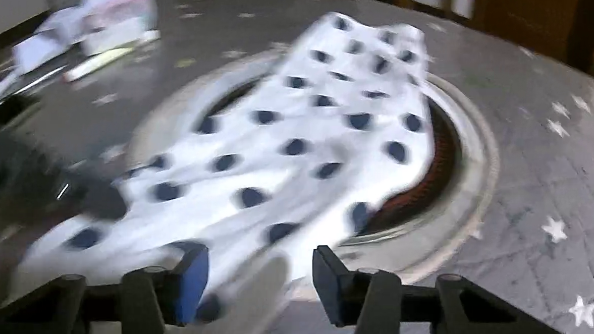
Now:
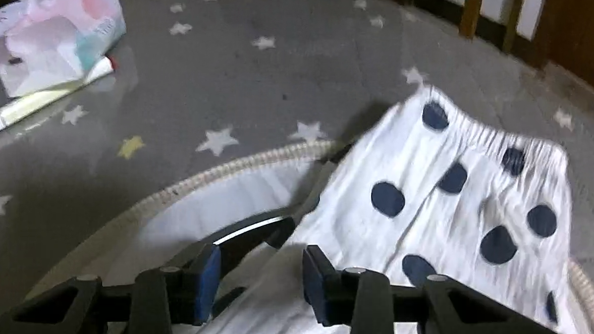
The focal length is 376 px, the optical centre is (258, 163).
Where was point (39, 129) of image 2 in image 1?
[116, 69]
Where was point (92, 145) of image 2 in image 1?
[157, 68]
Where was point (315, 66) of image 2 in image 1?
[277, 22]
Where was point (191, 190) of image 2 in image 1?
[223, 73]
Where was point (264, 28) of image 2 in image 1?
[242, 9]
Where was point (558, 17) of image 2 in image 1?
out of view
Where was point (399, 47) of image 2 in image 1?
[327, 9]
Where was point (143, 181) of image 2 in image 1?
[195, 74]
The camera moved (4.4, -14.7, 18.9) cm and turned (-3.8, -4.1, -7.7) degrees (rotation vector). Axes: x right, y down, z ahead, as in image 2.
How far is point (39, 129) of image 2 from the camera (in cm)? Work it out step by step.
In image 1: (116, 69)
Lens distortion: too large to triangulate
Depth ≈ 26.7 cm
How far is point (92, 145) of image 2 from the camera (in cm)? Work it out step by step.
In image 1: (157, 68)
Lens distortion: too large to triangulate
Depth ≈ 25.0 cm
